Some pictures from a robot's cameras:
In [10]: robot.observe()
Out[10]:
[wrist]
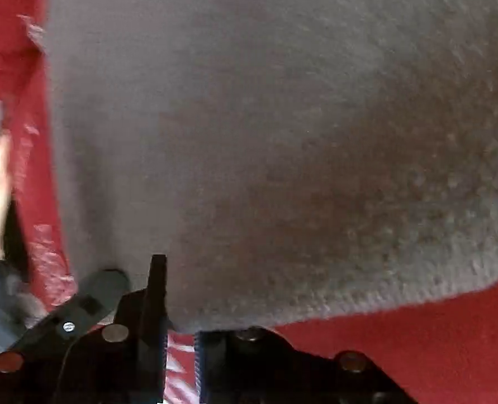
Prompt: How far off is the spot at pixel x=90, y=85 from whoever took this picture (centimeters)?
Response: 14 centimetres

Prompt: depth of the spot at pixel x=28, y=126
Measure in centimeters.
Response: 44 centimetres

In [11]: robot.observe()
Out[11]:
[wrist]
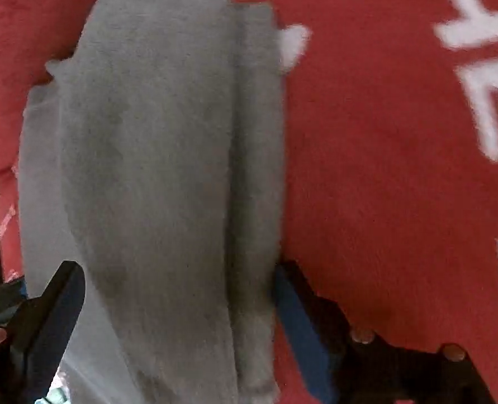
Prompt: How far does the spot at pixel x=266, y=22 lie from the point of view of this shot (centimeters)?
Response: 12 centimetres

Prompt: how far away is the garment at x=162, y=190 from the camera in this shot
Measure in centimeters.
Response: 11 centimetres

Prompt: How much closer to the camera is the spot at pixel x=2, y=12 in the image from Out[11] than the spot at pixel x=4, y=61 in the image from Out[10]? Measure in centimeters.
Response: 20 centimetres

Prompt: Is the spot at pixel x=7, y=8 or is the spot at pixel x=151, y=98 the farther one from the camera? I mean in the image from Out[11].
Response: The spot at pixel x=7, y=8

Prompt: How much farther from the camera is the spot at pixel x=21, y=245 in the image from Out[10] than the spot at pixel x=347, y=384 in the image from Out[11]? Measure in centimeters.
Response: 56 centimetres

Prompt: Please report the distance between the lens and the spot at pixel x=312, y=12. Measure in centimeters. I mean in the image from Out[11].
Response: 11 centimetres

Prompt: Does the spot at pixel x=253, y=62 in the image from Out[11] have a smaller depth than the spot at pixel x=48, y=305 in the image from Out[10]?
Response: Yes

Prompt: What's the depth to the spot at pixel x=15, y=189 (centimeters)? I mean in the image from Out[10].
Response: 56 centimetres

